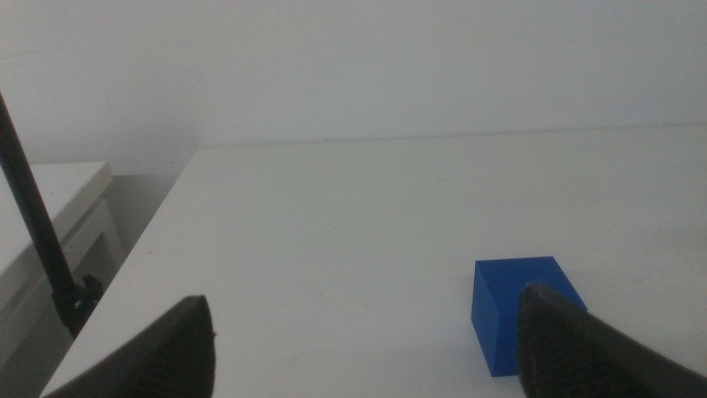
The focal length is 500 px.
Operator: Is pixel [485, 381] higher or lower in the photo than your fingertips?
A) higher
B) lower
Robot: B
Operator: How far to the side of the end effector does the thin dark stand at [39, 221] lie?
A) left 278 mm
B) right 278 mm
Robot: A
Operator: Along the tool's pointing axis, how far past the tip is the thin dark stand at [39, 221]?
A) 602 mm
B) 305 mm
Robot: B
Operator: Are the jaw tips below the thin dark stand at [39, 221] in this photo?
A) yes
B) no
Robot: A
